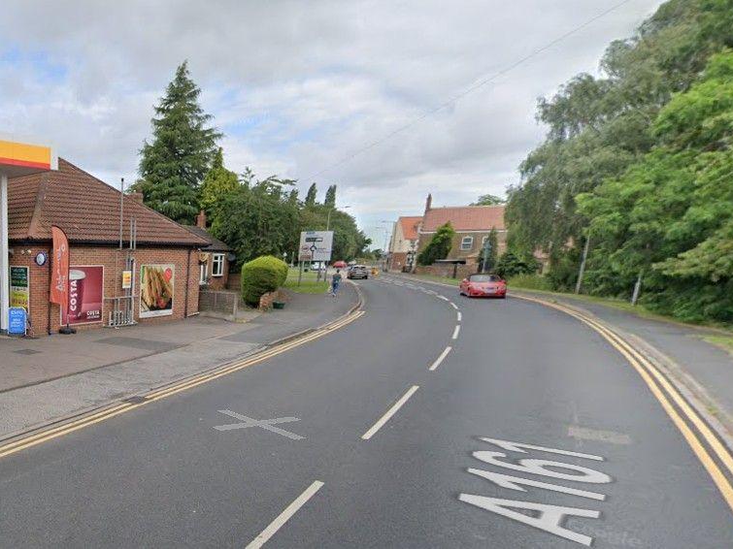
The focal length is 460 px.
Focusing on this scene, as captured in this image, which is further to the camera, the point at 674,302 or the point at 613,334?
the point at 674,302

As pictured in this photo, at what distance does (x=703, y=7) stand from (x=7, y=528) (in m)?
26.8

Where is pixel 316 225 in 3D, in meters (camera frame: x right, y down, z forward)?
(-4.25, -4.13, 38.44)

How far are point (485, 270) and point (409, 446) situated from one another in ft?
154

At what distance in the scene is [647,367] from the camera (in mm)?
10257

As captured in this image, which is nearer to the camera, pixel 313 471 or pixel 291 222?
pixel 313 471

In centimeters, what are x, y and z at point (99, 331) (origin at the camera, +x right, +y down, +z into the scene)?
(-850, 181, 1458)

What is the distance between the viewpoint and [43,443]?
19.9 feet

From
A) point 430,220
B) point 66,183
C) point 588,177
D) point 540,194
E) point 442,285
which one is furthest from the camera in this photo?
point 430,220

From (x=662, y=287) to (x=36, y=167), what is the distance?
23.6 meters

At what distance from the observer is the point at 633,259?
2074 centimetres

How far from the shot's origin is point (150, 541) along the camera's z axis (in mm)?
3862

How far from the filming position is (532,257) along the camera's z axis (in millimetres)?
48211

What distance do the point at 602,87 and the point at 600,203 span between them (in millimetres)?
12107

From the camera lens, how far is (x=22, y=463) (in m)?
5.44

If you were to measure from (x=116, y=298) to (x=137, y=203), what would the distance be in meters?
4.71

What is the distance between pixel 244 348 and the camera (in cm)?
1239

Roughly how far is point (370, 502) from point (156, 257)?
15194mm

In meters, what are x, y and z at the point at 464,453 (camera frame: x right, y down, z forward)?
(1.22, 2.22, 5.65)

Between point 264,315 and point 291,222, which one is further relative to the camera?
point 291,222

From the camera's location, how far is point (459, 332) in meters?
15.0

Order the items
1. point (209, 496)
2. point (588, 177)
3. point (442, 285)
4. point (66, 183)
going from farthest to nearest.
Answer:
point (442, 285) → point (588, 177) → point (66, 183) → point (209, 496)

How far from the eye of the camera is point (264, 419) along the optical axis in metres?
6.80
